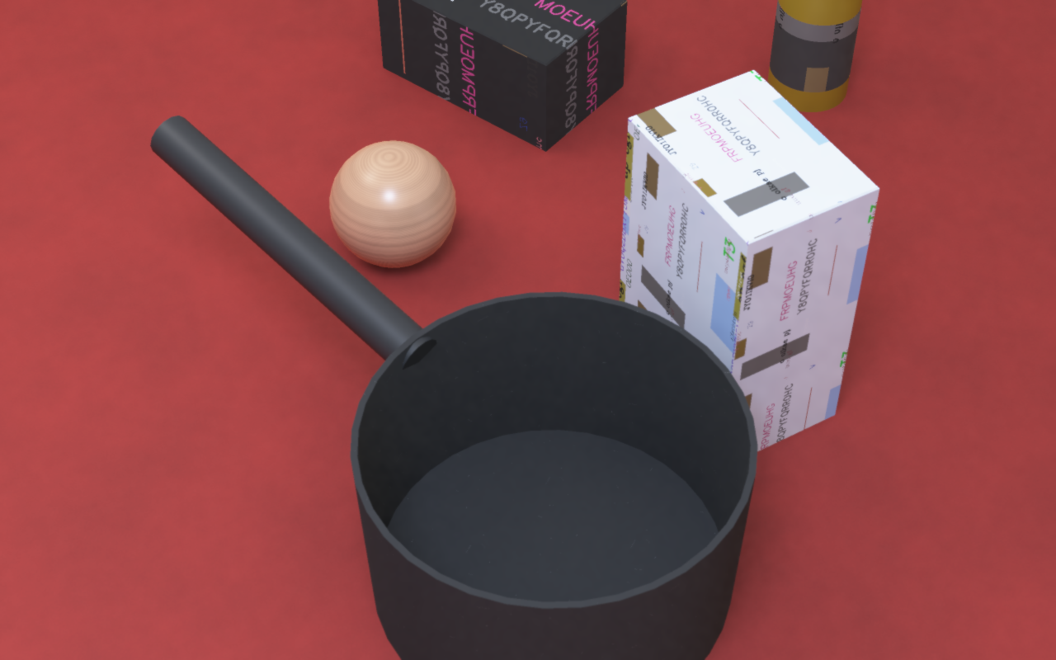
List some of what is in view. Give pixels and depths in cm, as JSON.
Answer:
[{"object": "ball", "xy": [393, 204], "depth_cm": 87.2}]

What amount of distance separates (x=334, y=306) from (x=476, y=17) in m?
0.262

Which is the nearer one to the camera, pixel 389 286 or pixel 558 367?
pixel 558 367

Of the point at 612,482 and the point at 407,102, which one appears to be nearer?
the point at 612,482

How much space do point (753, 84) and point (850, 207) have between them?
0.085 metres

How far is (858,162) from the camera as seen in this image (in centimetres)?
97.7

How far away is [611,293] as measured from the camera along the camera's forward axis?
0.907 metres

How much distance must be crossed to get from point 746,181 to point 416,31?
31.8cm

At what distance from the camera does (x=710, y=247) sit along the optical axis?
746 mm

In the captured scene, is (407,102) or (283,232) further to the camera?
(407,102)

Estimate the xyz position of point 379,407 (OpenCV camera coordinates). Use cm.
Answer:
(-6.5, 3.4, 74.9)

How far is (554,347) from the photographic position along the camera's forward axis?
79.6cm

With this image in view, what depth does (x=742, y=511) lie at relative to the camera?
69.3 cm

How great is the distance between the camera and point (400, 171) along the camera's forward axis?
2.873ft

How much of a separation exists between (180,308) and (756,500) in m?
0.317

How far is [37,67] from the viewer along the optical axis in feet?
3.406

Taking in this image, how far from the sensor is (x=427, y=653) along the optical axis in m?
0.722

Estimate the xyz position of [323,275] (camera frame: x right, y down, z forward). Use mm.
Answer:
(-92, -25, 772)
